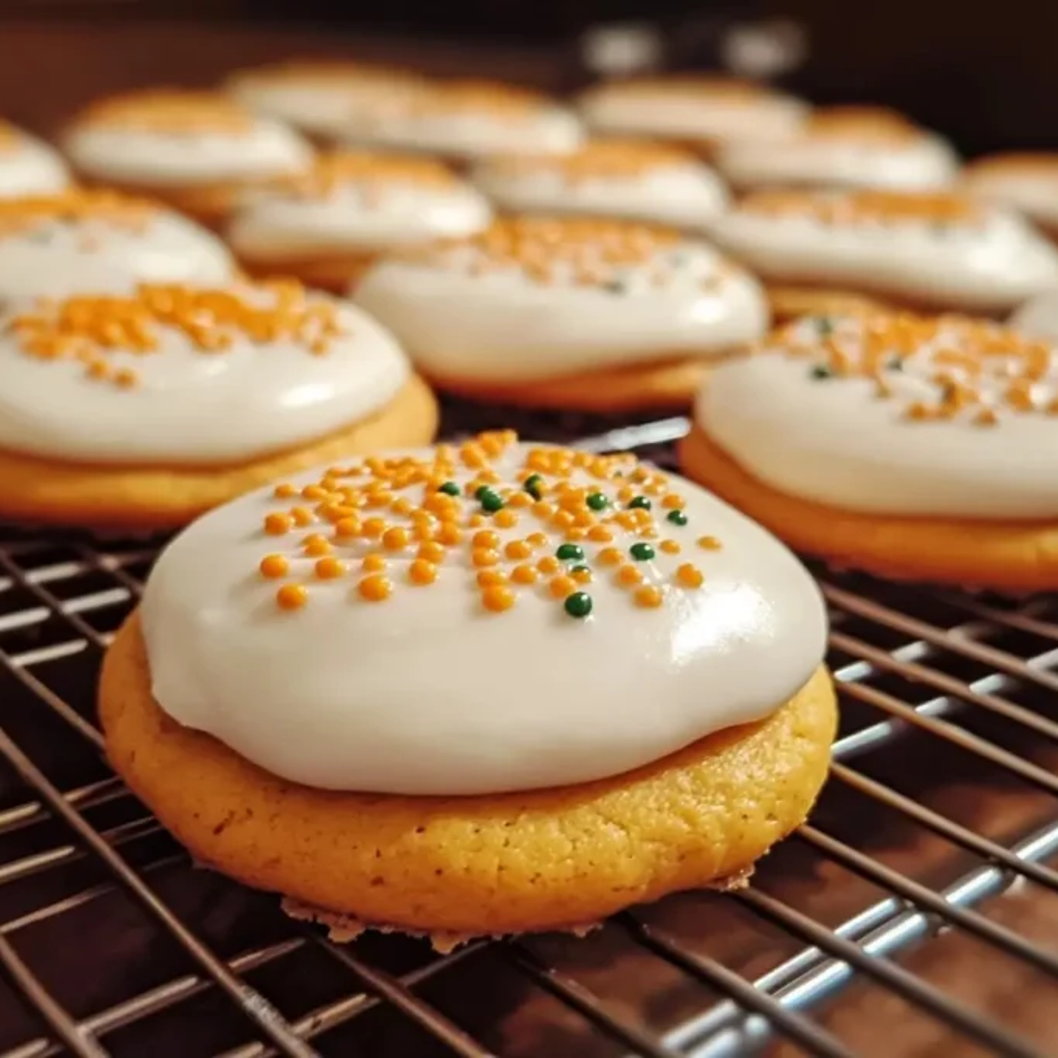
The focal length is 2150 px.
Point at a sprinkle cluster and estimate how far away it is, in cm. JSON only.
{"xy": [484, 527], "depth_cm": 20.9}
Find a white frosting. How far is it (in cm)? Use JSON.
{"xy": [471, 659], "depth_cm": 19.2}
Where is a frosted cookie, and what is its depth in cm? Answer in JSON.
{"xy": [474, 688], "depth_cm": 18.9}
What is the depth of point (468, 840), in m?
0.188
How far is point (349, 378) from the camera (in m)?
0.267
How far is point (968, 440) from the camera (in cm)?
24.8
